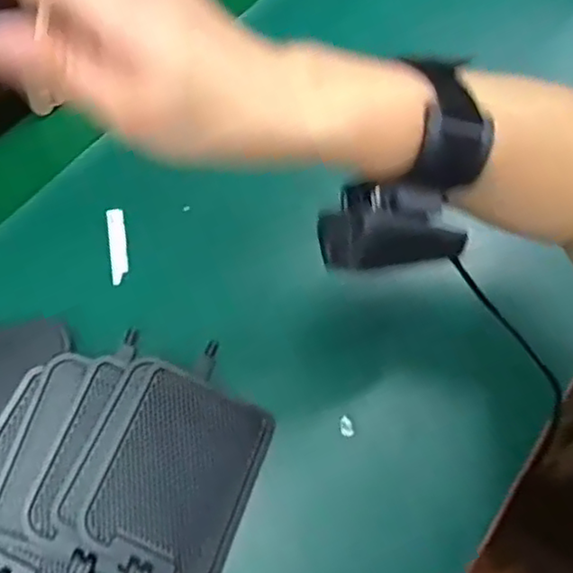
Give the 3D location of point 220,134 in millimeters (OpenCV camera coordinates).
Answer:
(-25, -57, 236)

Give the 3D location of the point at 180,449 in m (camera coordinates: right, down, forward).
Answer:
(-0.060, 0.087, 0.378)

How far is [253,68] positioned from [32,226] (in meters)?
0.260

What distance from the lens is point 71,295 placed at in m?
0.451

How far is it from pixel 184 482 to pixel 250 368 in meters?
0.125

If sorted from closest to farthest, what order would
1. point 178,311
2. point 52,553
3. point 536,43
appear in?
point 52,553 → point 178,311 → point 536,43

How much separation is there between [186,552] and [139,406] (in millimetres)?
77

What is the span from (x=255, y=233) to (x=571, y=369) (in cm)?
22.4

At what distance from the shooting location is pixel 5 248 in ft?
1.413

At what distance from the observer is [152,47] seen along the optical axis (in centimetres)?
21.5

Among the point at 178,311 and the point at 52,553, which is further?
the point at 178,311

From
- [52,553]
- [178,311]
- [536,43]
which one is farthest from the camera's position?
[536,43]

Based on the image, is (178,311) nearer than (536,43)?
Yes

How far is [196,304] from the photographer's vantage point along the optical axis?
1.570 ft

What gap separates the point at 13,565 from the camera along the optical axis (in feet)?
1.149

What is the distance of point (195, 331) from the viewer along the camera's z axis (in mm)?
478

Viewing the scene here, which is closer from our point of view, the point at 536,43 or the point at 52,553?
the point at 52,553

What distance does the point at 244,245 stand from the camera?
48.2 cm

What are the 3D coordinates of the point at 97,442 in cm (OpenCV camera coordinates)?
(-10.4, 8.2, 36.7)

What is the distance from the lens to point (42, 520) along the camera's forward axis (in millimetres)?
351

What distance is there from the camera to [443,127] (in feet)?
0.875

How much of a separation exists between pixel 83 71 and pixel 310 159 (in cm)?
9.2

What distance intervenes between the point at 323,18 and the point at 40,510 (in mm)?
526
